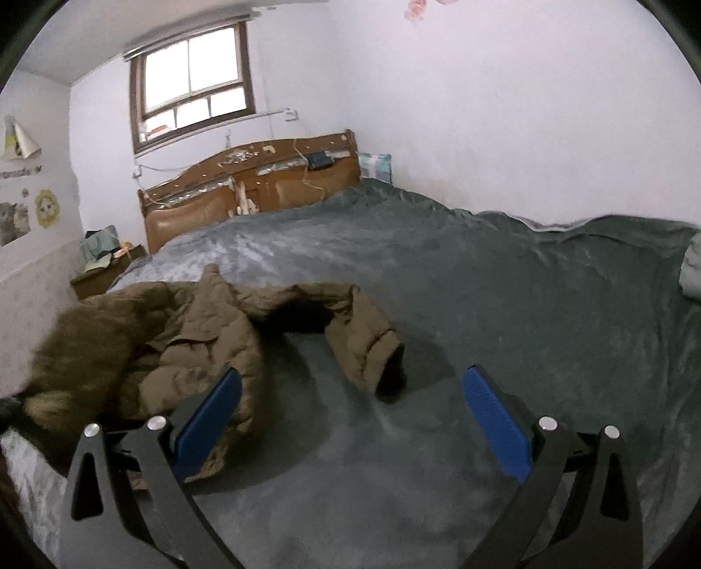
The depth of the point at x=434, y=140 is 1102 millimeters.
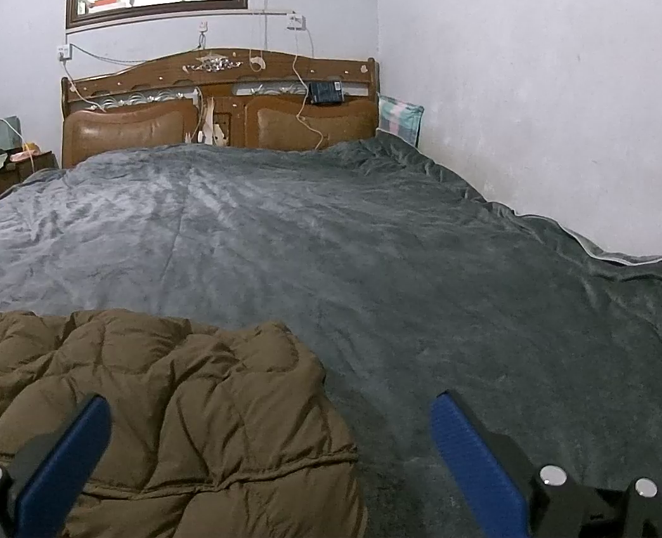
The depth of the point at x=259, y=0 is 1791 millimeters.
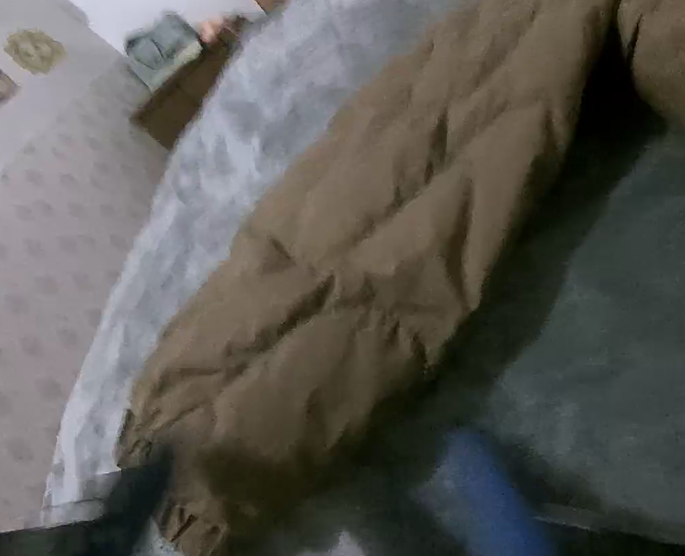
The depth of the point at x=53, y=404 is 1055 millimeters.
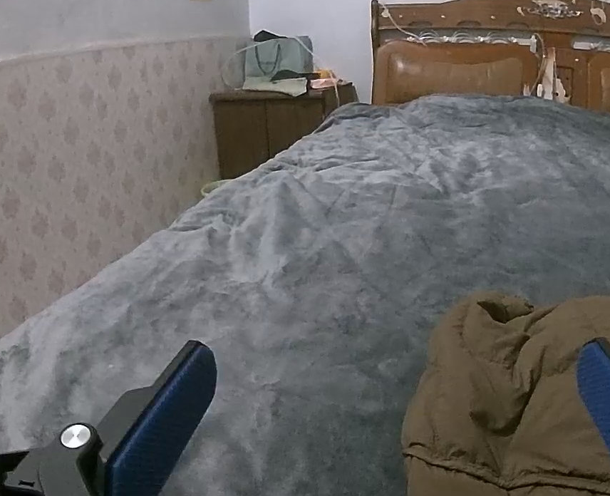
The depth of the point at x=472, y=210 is 713 millimeters.
